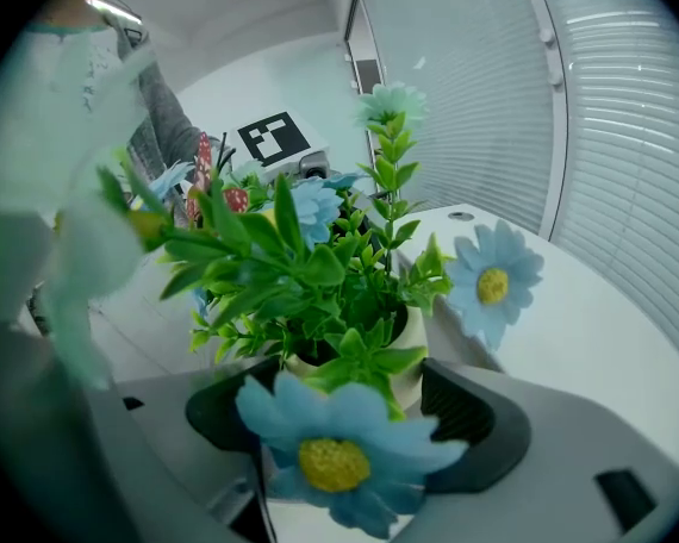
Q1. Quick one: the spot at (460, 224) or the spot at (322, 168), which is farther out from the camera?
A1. spot at (460, 224)

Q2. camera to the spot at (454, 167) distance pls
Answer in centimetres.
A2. 57.8

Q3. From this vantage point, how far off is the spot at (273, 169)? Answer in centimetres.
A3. 14.2

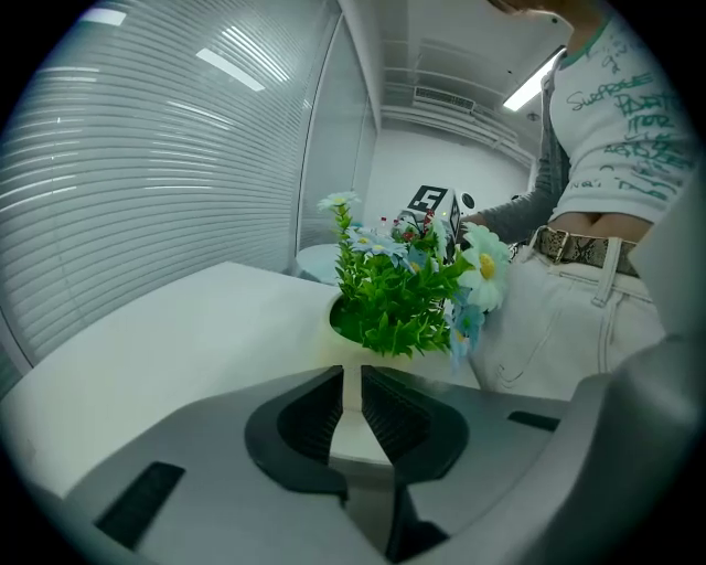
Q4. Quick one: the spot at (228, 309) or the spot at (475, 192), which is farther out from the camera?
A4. spot at (475, 192)

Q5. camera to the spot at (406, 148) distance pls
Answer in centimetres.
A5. 237.6

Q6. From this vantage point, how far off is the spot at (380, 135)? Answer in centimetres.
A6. 236.6

